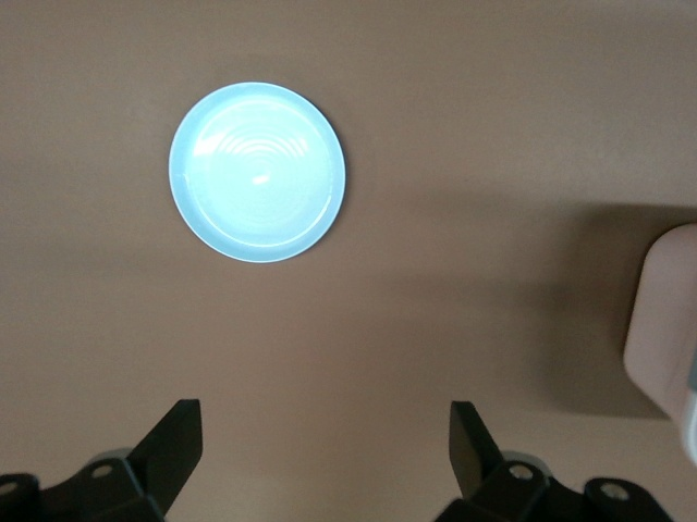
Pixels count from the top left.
In this picture, how far from the camera is the blue plate at pixel (258,171), in mm? Number only.
454

width of the blue plate at pixel (258,171), in mm? Number only.
185

